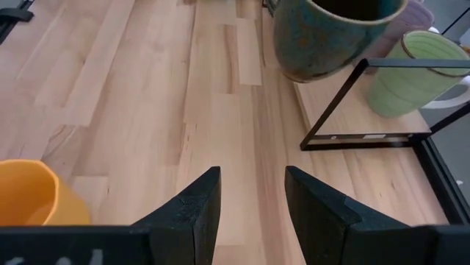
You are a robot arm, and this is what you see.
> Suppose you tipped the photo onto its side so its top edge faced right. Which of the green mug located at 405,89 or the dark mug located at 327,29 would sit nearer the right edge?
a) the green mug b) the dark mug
b
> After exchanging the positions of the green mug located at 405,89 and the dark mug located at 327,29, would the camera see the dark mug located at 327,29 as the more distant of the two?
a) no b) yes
b
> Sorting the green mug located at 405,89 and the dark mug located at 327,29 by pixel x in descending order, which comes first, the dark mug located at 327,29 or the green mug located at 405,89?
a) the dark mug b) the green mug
b
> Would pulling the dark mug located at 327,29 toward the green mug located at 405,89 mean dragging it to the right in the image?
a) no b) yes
b
